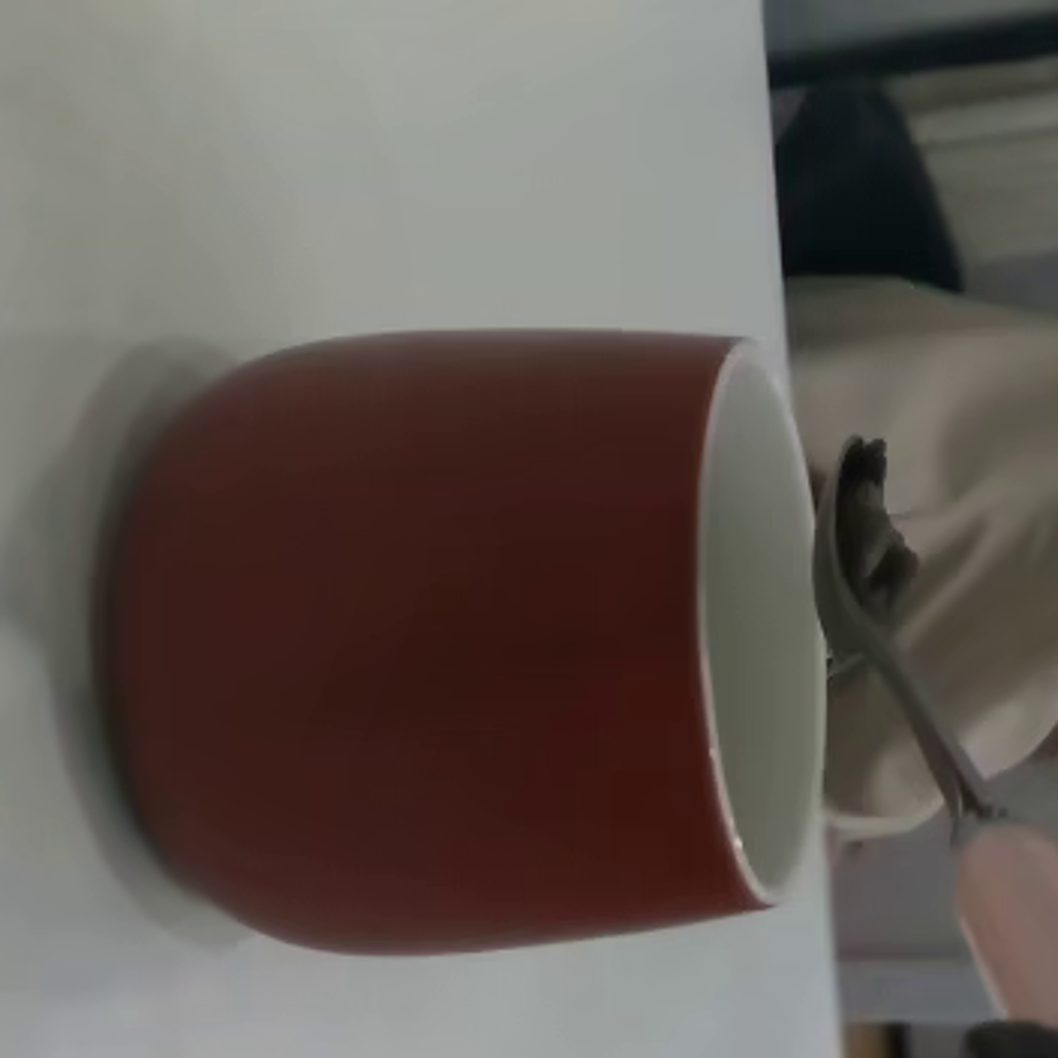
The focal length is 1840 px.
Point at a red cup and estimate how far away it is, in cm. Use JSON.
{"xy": [461, 653], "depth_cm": 23.5}
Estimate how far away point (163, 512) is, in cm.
25.4
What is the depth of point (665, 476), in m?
0.229
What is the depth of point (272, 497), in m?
0.246
